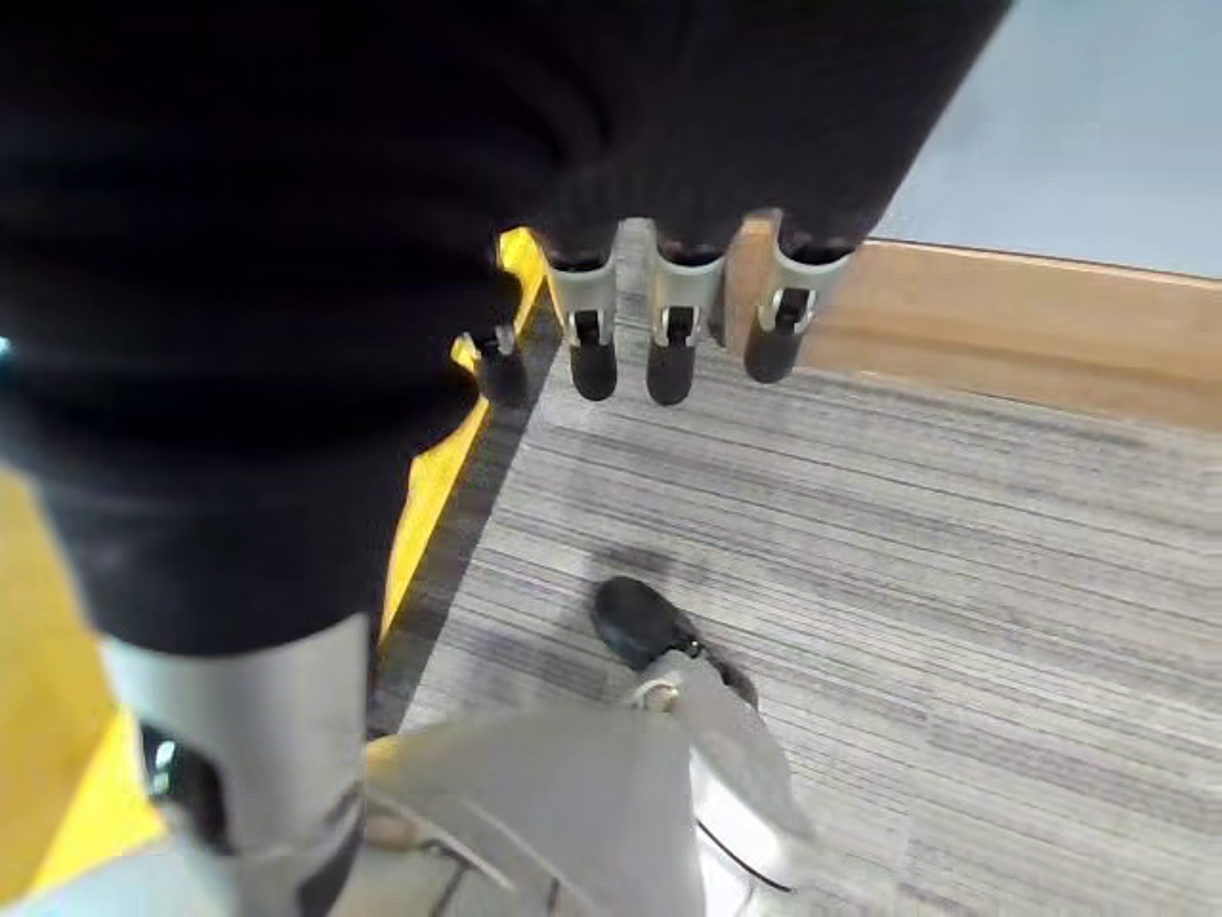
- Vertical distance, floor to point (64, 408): 570 mm.
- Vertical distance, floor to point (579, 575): 0 mm.
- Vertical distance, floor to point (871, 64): 550 mm.
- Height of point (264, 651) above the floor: 549 mm.
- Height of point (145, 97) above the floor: 580 mm.
